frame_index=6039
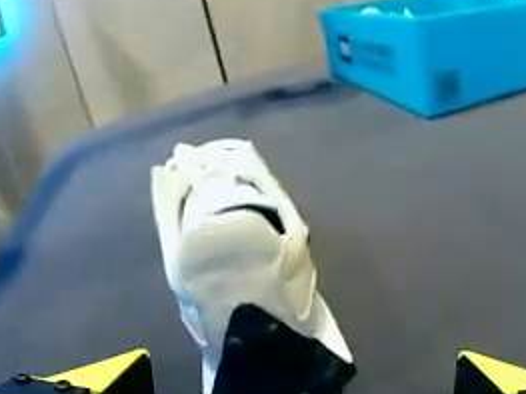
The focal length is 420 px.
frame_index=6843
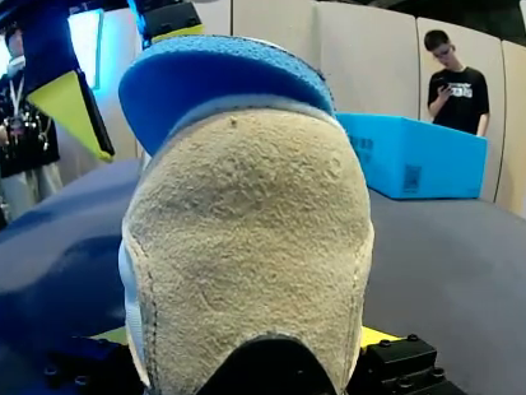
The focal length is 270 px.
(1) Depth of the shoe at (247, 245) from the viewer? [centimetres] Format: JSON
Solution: {"estimate_cm": 6.0}
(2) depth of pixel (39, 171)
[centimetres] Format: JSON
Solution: {"estimate_cm": 111.9}
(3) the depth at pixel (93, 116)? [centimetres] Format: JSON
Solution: {"estimate_cm": 7.8}
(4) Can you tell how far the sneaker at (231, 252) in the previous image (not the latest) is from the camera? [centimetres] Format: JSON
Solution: {"estimate_cm": 18.8}
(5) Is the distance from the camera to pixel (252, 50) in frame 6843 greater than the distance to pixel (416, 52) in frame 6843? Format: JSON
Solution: {"estimate": false}
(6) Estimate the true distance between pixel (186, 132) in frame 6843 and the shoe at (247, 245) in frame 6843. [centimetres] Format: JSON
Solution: {"estimate_cm": 3.2}
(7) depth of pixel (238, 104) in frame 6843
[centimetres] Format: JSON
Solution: {"estimate_cm": 6.8}
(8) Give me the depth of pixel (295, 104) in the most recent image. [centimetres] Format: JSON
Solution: {"estimate_cm": 7.0}
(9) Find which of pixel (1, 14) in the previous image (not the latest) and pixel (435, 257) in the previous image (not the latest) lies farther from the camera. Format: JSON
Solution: {"estimate": "pixel (1, 14) in the previous image (not the latest)"}
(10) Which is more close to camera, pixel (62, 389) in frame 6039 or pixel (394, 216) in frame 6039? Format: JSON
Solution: {"estimate": "pixel (62, 389) in frame 6039"}
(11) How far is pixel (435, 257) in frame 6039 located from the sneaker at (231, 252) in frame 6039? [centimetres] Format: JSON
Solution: {"estimate_cm": 18.9}
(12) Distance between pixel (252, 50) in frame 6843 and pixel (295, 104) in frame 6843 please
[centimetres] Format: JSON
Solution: {"estimate_cm": 1.9}
